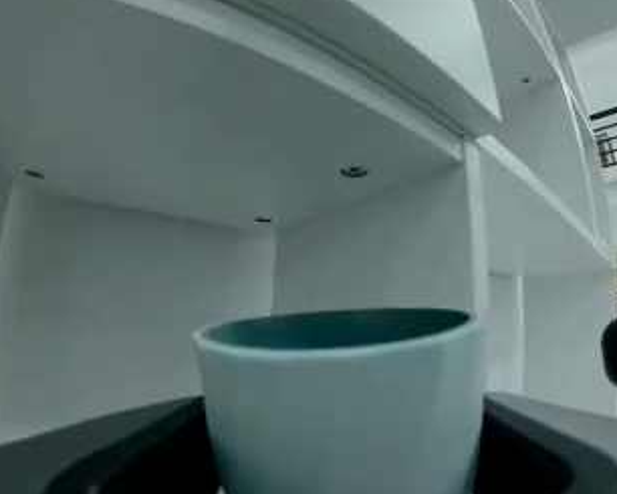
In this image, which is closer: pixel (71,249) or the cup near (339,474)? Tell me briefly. The cup near (339,474) is nearer the lens.
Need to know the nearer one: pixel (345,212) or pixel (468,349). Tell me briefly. Pixel (468,349) is in front.
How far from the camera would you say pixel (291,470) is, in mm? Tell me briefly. Approximately 64mm.
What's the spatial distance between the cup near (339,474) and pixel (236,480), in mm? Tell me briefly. About 34mm apart.
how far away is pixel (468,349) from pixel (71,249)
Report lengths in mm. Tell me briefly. They're about 279mm apart.
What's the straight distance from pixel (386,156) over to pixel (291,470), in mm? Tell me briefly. They're about 129mm apart.
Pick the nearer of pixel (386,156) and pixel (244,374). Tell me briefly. The nearer one is pixel (244,374).
